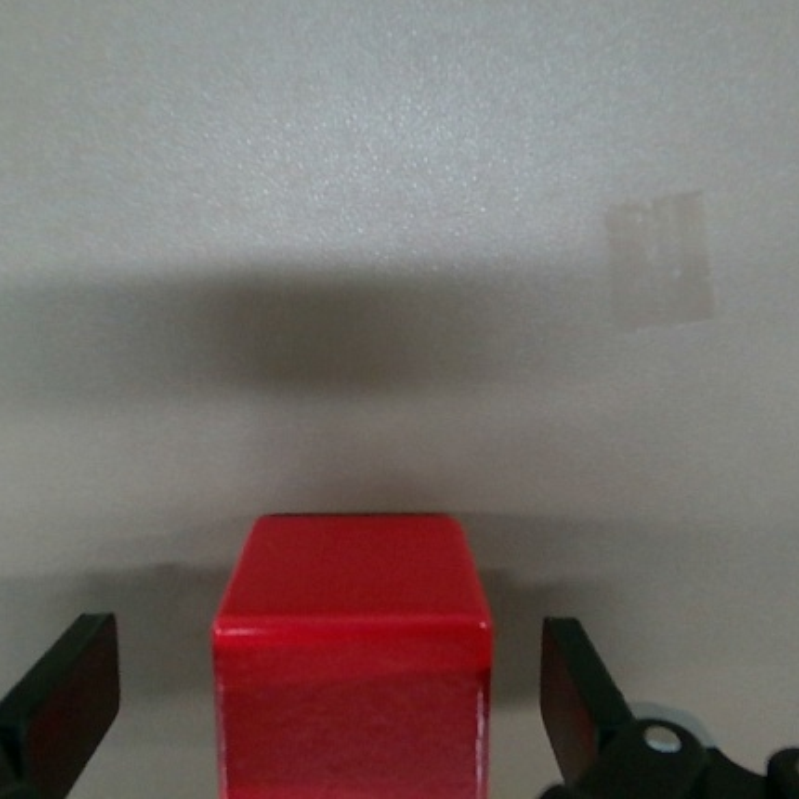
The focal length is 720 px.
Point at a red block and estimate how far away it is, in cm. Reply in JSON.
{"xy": [353, 623], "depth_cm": 12.6}
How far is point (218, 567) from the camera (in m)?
0.170
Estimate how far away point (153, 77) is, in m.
0.152
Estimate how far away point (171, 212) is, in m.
0.157
